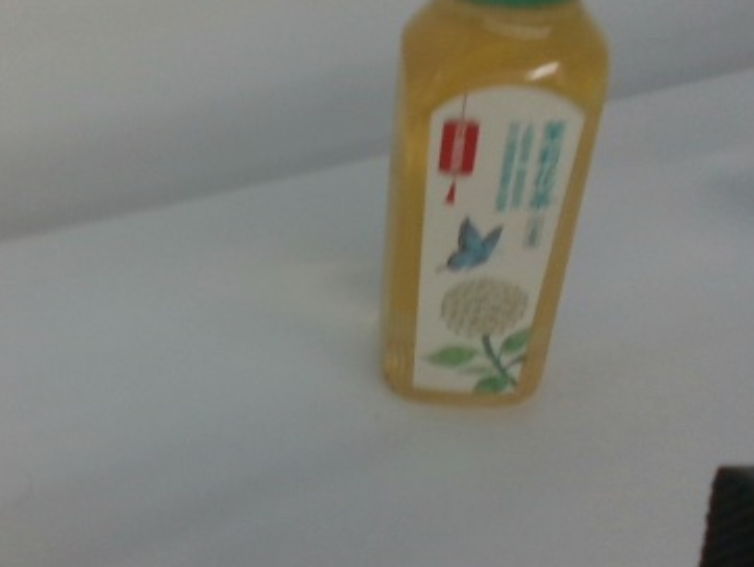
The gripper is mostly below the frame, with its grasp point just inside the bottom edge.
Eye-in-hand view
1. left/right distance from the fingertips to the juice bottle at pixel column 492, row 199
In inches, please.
Right 2.3in
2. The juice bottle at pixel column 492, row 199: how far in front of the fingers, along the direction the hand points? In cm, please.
About 18.2cm
